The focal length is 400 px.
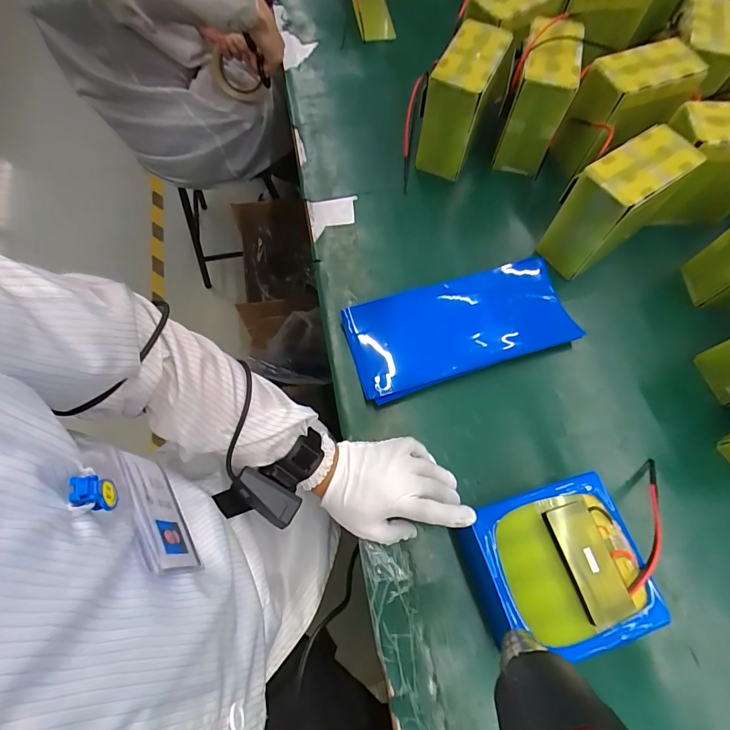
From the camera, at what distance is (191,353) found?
0.36 metres

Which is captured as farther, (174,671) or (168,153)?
(168,153)

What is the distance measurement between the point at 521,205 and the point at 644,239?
18.8 centimetres

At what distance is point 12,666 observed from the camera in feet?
0.53

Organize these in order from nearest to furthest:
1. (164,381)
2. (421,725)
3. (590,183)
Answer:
1. (164,381)
2. (421,725)
3. (590,183)

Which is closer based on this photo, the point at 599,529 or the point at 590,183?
the point at 599,529

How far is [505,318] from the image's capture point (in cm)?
51.3

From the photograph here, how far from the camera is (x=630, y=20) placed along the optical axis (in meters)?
0.66

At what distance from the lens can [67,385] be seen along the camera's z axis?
0.26 meters

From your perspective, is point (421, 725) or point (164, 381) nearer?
point (164, 381)

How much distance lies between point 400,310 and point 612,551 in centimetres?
34.4

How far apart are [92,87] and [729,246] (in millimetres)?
1072

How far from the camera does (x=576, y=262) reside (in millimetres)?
541

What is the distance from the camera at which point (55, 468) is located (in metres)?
0.21

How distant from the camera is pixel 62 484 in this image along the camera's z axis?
21.8 centimetres

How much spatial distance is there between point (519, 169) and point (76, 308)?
63.2cm

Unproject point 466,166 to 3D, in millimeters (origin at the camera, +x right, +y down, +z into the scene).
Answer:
(162, -318, 648)

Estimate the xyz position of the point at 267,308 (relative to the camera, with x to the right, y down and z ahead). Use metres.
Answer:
(-0.234, -0.134, 0.970)

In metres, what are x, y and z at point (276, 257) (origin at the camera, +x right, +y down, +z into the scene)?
(-0.257, -0.311, 1.172)

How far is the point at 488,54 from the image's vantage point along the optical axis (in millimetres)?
538

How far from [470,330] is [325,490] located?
0.867 feet

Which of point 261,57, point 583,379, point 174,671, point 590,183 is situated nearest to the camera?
point 174,671

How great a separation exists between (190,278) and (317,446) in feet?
4.33
